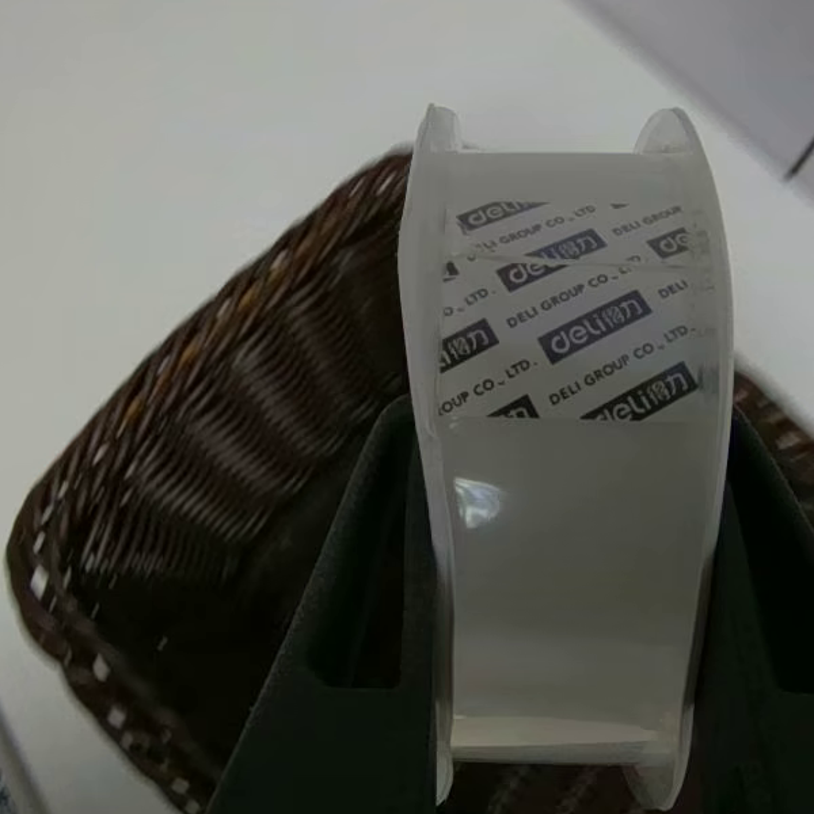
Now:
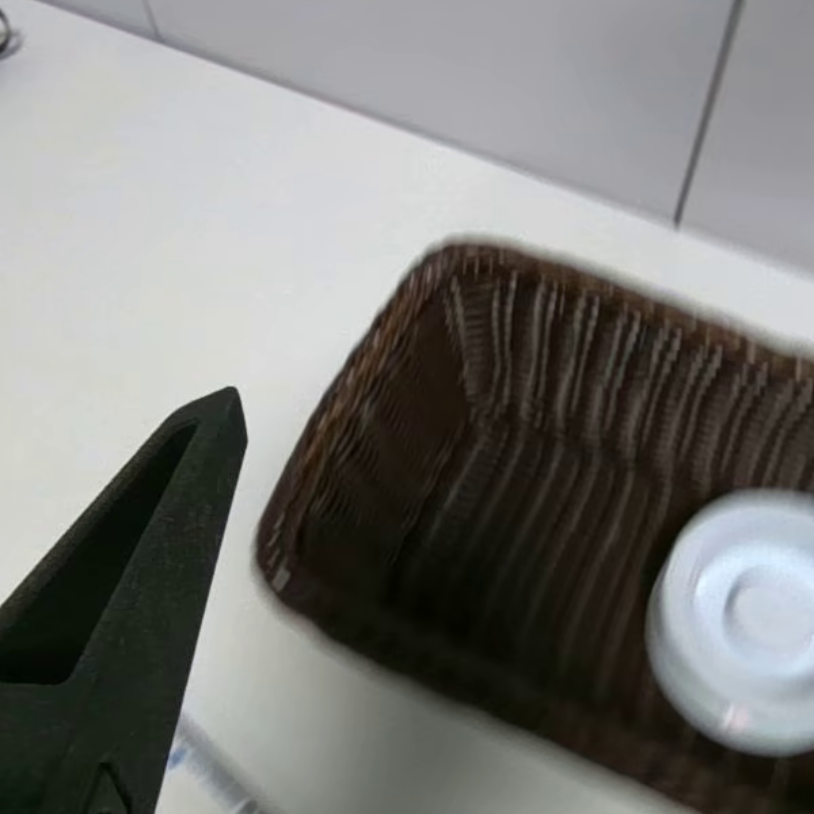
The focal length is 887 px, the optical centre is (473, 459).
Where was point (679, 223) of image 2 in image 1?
[793, 176]
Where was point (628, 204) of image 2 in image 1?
[739, 131]
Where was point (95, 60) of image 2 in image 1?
out of view
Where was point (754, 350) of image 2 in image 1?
[809, 438]
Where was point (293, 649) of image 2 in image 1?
hidden
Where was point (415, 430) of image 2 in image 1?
[342, 372]
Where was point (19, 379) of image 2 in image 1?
out of view
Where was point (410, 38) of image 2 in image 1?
out of view
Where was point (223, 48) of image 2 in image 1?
out of view
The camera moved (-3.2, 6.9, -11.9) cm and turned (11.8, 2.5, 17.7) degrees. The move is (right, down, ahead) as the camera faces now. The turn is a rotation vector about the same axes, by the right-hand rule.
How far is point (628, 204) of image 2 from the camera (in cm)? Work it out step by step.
Match in image 1: (739, 131)
Lens distortion: small
Without the rotation = (739, 131) rotated by (-11.8, -2.5, -17.7) degrees = (606, 272)
Parallax in y = 272 - 204 = 68 px
Pixels from centre = 272 - 459 = -187 px
Depth = (focal length * move down - pixels from centre * move ahead) / parallax = (887 * 6.9 - (-187) * (-11.9)) / 68 = (6120.3 - 2225.3) / 68 = 3895 / 68 = 57.3 cm
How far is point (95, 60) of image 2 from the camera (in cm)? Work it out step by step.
Match in image 1: out of view, so can't triangulate
Depth: about 64.7 cm
